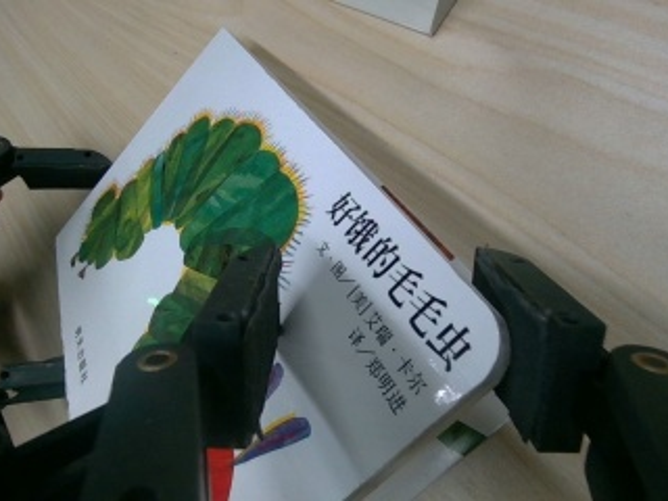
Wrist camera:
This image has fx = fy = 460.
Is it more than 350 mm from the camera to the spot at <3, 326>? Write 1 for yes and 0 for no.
0

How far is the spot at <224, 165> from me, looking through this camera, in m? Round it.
0.16 m.

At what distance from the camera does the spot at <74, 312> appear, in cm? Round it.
20 cm.

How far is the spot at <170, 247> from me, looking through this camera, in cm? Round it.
17 cm.

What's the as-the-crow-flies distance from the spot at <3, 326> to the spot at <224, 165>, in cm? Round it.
18 cm.

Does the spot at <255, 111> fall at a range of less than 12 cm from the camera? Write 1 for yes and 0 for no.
0

